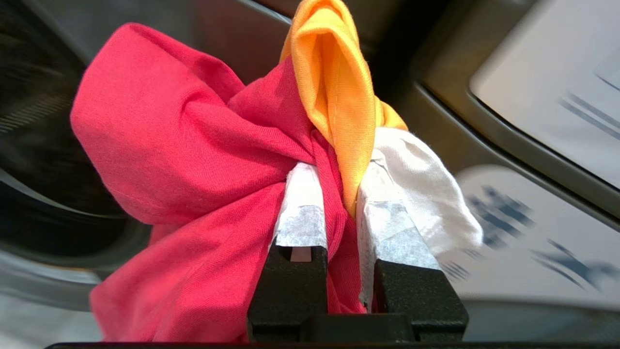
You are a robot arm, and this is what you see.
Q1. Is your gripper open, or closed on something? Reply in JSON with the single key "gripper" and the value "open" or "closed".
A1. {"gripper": "closed"}

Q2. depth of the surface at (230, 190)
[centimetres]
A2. 12.3 centimeters

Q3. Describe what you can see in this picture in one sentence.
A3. A black gripper with whitish tape on its fingertips holds bunched red, yellow-orange and white fabric in front of a blurry grey machine with a dark round opening.

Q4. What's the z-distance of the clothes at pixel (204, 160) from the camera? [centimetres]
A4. 12.4 centimeters

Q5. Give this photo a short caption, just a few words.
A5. Gripper holding colorful fabric

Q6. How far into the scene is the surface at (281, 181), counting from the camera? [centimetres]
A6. 12.9 centimeters

